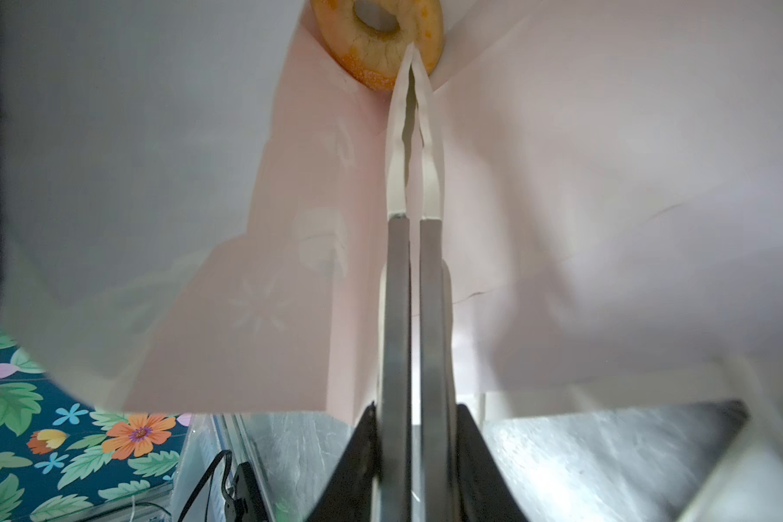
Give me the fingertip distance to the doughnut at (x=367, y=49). 0.202m
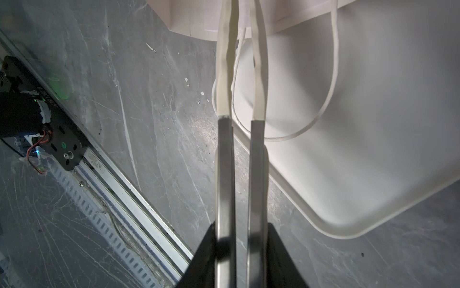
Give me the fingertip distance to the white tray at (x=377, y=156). 0.158m
